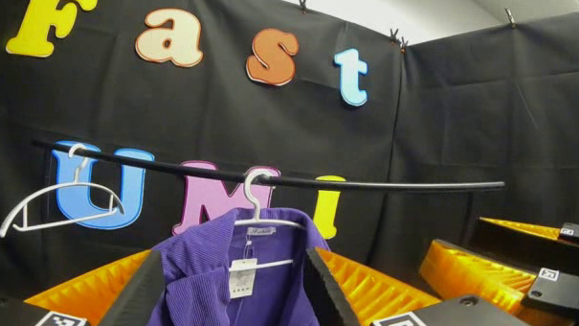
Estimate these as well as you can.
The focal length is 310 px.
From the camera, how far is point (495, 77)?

about 0.931 m

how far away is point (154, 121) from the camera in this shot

about 0.901 m

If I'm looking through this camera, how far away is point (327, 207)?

about 1.180 m

